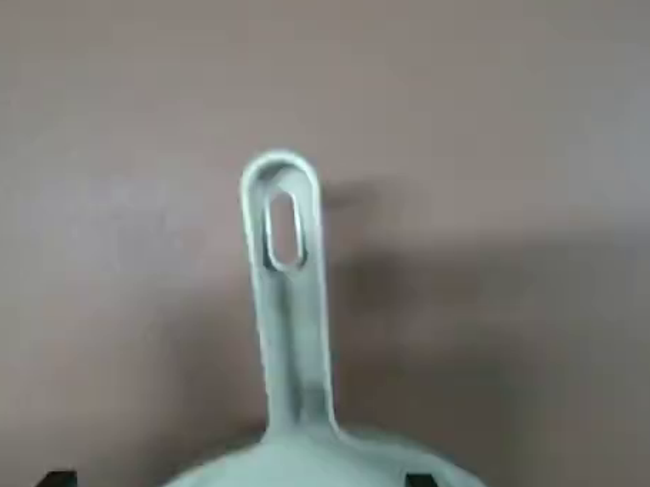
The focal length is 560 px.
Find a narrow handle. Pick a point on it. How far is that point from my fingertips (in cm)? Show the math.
Where the fingertips would meet: at (244, 481), depth: about 15.6 cm
Narrow handle: at (289, 293), depth: about 30.2 cm
Forward = object depth - fingertip depth = 30.2 - 15.6 = 14.6 cm
Right of the fingertips: about 1.7 cm
Down from the fingertips: about -5.5 cm
Straight-line distance = sqrt(forward^2 + right^2 + down^2) = sqrt(14.6^2 + 1.7^2 + (-5.5)^2) = 15.7 cm
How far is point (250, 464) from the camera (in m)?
0.288
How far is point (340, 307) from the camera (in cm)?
30.6
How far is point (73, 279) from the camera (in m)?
0.310
